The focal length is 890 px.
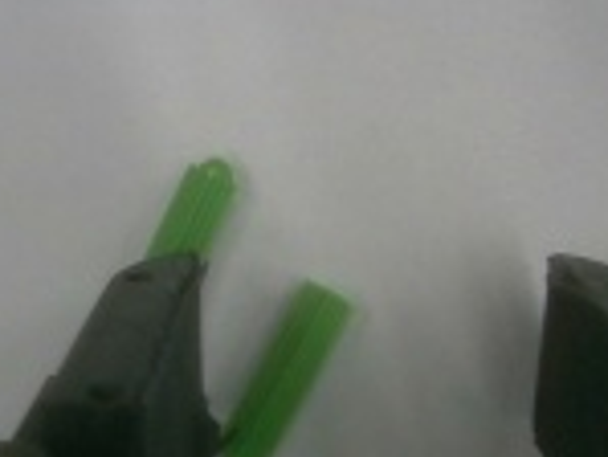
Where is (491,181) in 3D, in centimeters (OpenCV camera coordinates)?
(2.4, -0.6, 11.5)

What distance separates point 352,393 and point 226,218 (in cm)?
2.8

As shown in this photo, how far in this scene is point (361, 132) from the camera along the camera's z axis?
0.116m

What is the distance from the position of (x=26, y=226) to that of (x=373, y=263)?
1.78 inches

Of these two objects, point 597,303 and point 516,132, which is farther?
point 516,132

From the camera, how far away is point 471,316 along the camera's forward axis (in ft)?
0.370

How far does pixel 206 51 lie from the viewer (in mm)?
117

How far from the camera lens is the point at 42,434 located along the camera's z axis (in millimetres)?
68

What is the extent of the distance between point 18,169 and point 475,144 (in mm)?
60

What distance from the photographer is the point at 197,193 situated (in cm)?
11.1

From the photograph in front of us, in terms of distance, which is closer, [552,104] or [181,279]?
[181,279]

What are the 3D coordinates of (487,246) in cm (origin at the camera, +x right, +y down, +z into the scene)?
(2.3, 0.2, 11.4)

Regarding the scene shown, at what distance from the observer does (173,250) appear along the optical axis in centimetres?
11.1

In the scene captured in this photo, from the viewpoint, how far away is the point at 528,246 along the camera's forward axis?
0.114 m

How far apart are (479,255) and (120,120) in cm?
5.0

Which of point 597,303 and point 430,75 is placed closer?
point 597,303

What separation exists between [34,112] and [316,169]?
0.038m

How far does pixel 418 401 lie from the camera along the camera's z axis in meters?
0.112

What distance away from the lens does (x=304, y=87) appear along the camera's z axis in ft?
0.382

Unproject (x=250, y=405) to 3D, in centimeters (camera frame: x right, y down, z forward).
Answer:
(-0.7, 2.3, 11.1)

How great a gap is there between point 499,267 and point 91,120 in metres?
0.056
